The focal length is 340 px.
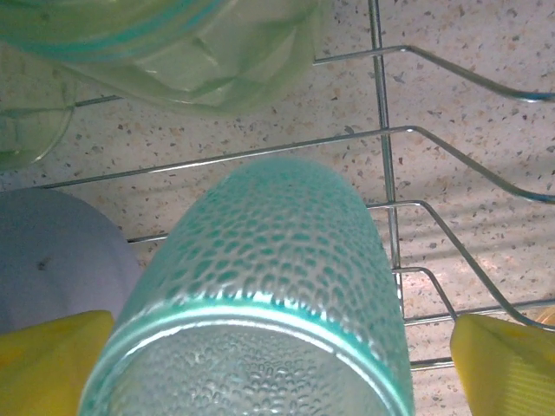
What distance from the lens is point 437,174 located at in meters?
0.16

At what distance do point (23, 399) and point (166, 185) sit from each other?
0.12 m

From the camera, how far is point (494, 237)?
17.2 centimetres

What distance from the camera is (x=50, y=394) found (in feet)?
0.23

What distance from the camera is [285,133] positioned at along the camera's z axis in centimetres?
16.1

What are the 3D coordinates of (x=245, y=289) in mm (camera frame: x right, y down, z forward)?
(-5, 12, 49)

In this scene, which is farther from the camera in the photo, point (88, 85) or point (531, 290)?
point (531, 290)

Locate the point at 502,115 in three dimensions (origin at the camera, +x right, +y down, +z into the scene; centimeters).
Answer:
(10.6, -4.3, 15.7)

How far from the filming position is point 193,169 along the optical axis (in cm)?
16.7

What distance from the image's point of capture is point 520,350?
2.71 inches

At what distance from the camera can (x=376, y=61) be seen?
152mm

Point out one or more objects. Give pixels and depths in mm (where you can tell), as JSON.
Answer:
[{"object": "teal cup", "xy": [269, 277], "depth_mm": 51}, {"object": "lilac cup", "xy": [52, 260]}]

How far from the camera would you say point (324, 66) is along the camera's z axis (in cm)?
15.3

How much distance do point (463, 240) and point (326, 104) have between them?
99 mm

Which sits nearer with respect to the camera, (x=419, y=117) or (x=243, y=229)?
(x=243, y=229)

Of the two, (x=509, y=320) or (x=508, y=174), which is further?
(x=509, y=320)

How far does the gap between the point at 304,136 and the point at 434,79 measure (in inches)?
2.52
